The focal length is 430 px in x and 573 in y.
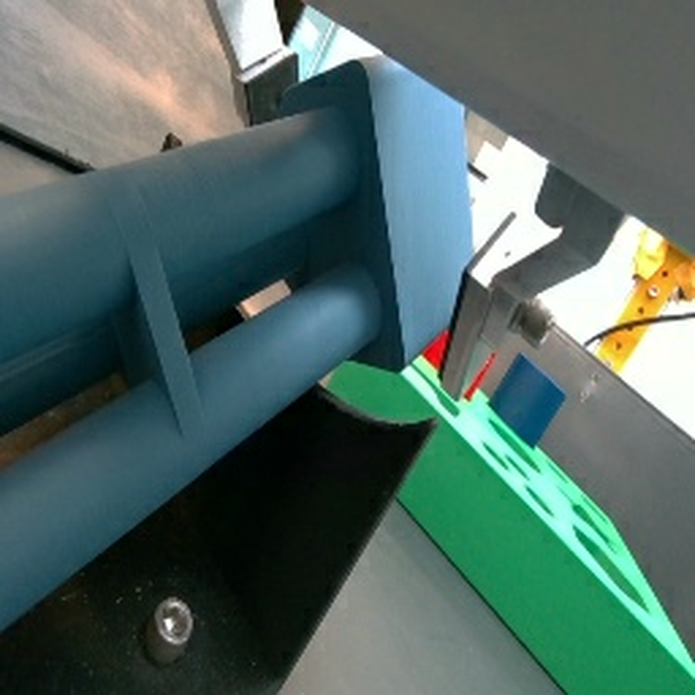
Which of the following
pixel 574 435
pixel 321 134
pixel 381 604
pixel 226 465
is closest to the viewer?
pixel 321 134

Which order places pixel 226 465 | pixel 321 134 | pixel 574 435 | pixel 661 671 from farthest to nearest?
1. pixel 574 435
2. pixel 661 671
3. pixel 226 465
4. pixel 321 134

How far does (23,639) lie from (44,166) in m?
0.261

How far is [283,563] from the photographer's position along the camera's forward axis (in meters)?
0.117

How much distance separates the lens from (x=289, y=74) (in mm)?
162

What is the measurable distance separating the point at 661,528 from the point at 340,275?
1.554 ft

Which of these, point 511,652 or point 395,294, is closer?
point 395,294

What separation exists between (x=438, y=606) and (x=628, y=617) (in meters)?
0.102

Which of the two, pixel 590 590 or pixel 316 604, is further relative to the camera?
pixel 590 590

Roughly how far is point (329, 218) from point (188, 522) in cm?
8.3

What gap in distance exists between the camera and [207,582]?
0.123m

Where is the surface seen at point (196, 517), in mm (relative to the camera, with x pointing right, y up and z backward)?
(-45, -40, -132)

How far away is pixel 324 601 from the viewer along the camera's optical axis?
0.111 m

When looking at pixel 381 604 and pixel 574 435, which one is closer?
pixel 381 604

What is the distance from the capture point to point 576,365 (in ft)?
1.574

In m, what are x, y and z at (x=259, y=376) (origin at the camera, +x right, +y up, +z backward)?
(-0.018, -0.005, -0.093)

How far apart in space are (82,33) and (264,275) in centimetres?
27.9

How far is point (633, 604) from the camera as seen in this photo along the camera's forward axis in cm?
23.0

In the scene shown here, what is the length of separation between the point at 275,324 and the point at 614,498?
1.563 ft

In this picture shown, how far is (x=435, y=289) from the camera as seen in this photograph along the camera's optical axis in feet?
0.413

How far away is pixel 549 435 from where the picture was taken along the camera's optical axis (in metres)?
0.475

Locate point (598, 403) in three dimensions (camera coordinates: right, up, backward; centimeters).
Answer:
(28.7, -4.6, -46.5)

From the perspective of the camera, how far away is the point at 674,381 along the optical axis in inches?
53.95
